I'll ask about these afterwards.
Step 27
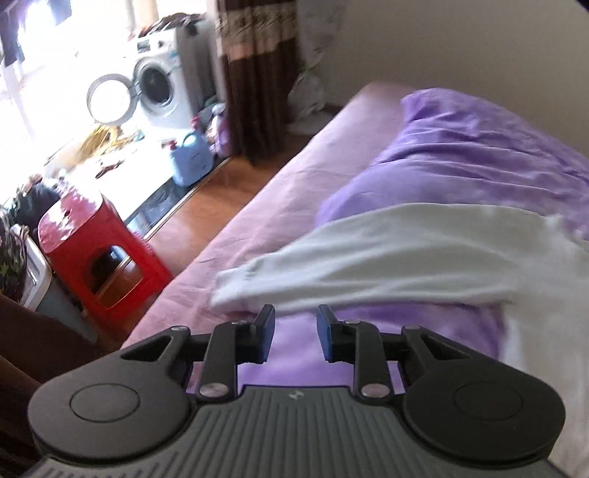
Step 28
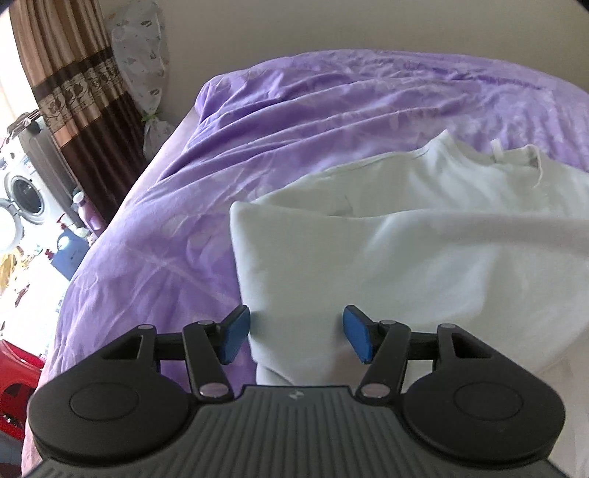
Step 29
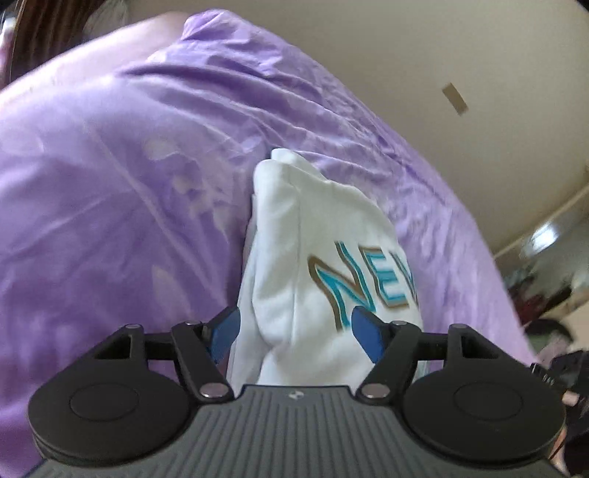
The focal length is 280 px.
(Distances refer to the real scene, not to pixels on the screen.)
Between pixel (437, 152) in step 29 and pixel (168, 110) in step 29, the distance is 1985 mm.
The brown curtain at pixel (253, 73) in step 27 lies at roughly 1112 mm from the camera.
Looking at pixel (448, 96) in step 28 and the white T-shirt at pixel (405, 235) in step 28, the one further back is pixel (448, 96) in step 28.
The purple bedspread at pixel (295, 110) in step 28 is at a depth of 380 mm.
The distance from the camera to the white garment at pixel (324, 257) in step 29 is 241 mm.
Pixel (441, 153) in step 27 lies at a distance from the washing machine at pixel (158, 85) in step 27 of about 1755 mm.
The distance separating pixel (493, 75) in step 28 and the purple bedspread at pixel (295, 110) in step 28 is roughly 659 mm.
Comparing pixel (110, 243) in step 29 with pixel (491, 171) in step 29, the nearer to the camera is pixel (110, 243) in step 29.
